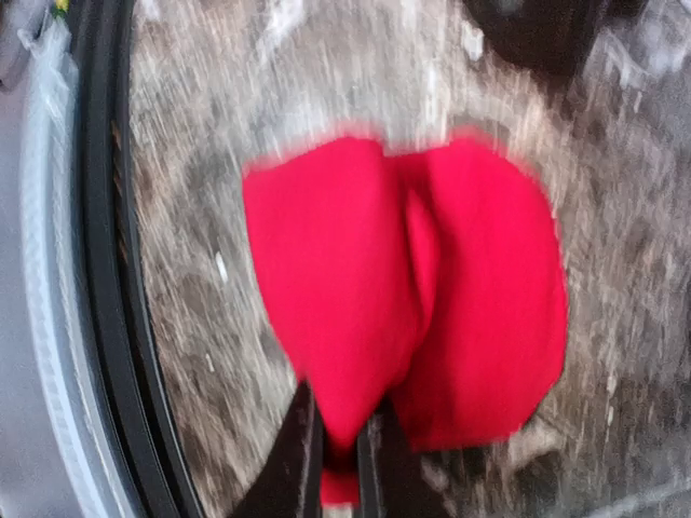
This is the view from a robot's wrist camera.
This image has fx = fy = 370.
Question: Depth reading at the folded red sock near [400, 292]? In centimeters, please. Just the number.
Answer: 7.2

Question: Verify: point [21, 379] has smaller depth from the camera than point [211, 308].
Answer: No

Question: what is distance between the folded red sock near [400, 292] and point [209, 324]
In centimeters, please. Just the number.
Answer: 7.5

Question: what is the distance from camera to point [209, 324] minus the distance to point [621, 104]
In centimeters, please. Just the number.
Answer: 4.8

Question: How far is point [260, 255] from where the picture was taken? In centimeters, please. Just the number.
Answer: 8.5

Question: I want to know how far point [626, 139] is from the camera. In centimeters, please. Just the number.
Answer: 7.3

Question: Point [618, 50]: less than 20 cm from camera?
Answer: Yes

